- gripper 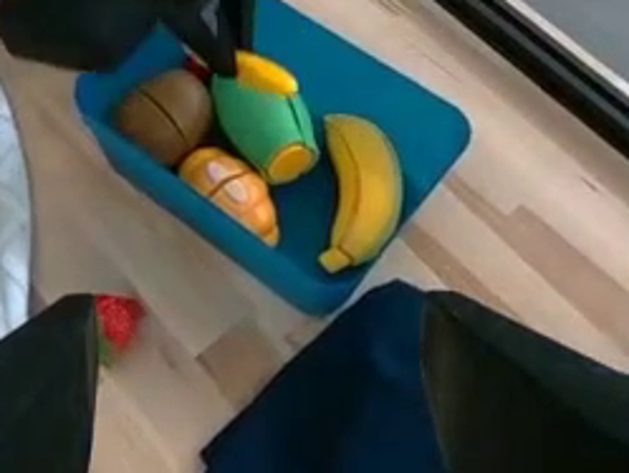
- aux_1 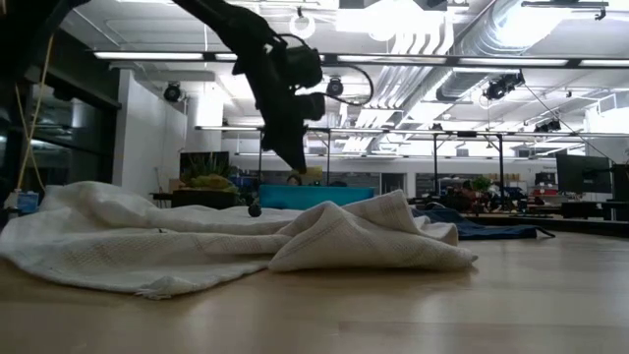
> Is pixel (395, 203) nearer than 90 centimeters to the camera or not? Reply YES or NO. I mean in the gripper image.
YES.
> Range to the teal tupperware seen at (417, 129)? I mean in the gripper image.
46.6 centimeters.
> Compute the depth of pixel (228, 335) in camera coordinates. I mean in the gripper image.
44.6 centimeters.
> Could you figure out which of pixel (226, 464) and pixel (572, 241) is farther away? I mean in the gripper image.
Pixel (572, 241).
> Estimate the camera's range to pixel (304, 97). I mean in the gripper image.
50.3 centimeters.
